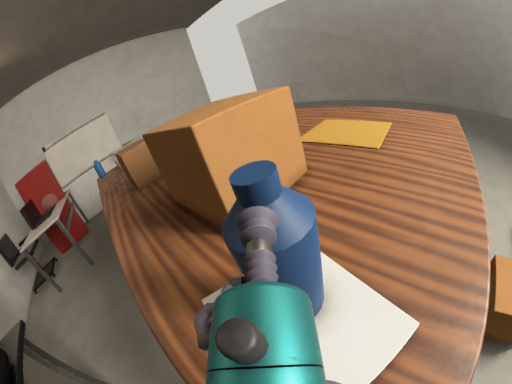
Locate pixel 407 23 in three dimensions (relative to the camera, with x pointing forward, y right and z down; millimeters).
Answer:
(2644, 3349, -3725)

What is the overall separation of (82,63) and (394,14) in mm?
7073

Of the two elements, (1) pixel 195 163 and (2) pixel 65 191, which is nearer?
(1) pixel 195 163

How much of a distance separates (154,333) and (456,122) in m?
1.311

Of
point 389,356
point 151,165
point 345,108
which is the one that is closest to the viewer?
point 389,356

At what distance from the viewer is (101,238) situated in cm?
242.2

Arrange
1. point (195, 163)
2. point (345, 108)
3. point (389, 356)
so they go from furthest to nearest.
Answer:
1. point (345, 108)
2. point (195, 163)
3. point (389, 356)

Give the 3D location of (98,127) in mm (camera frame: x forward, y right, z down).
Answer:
(2999, -2945, -1206)

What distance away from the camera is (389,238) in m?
0.329

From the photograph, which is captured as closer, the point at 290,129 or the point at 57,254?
the point at 290,129

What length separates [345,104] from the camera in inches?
180.55

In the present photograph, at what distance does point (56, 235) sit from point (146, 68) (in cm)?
420.1

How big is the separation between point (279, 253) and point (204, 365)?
0.244 meters

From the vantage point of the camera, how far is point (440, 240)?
0.273m

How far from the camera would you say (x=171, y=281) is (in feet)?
1.291

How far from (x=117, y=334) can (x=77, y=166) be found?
323.8cm

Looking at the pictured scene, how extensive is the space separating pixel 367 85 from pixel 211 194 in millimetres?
5600

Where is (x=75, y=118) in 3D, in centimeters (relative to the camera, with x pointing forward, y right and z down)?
(316.4, -395.7, -161.1)

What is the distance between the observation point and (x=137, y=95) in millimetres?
4091

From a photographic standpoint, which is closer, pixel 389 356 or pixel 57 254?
pixel 389 356

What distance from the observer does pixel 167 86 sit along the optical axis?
4.566 m

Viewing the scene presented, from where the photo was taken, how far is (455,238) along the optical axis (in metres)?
0.259

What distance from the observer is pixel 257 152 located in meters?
0.454
